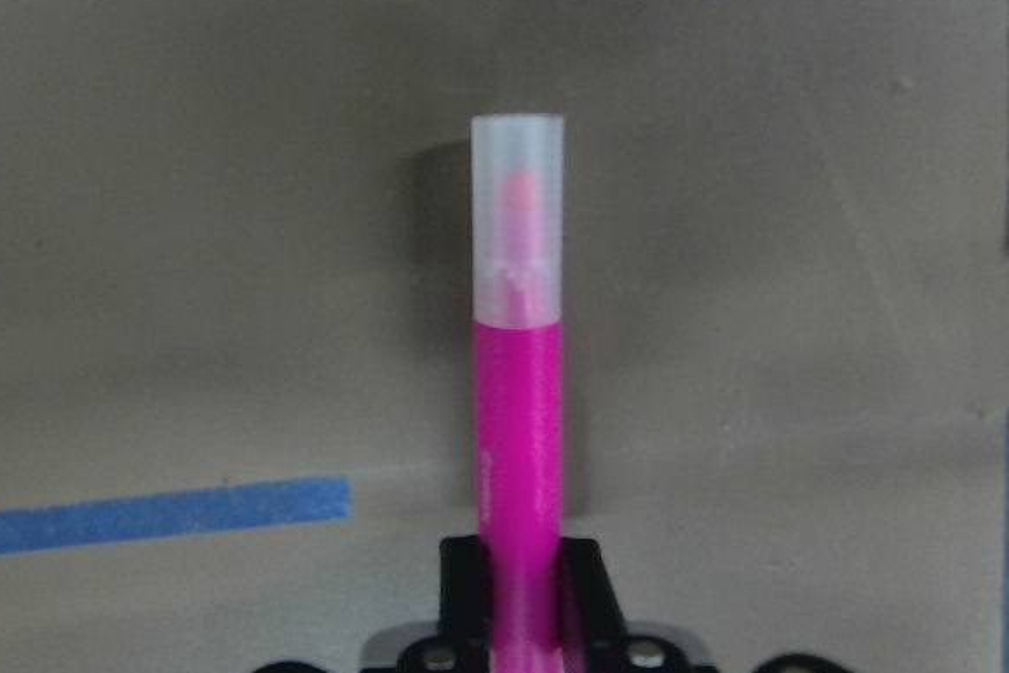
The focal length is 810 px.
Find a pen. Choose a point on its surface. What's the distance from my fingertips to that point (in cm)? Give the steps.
Where the fingertips would meet: at (518, 587), depth ≈ 16.0 cm
Pen: at (514, 147), depth ≈ 13.8 cm
Forward = object depth − fingertip depth = 13.8 − 16.0 = -2.2 cm
Right of the fingertips ≈ -0.2 cm
Down from the fingertips ≈ -8.3 cm
Distance = √(forward² + right² + down²) = √((-2.2)² + (-0.2)² + (-8.3)²) = 8.6 cm
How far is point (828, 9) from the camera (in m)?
0.14
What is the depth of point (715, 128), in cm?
15.0
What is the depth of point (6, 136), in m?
0.15
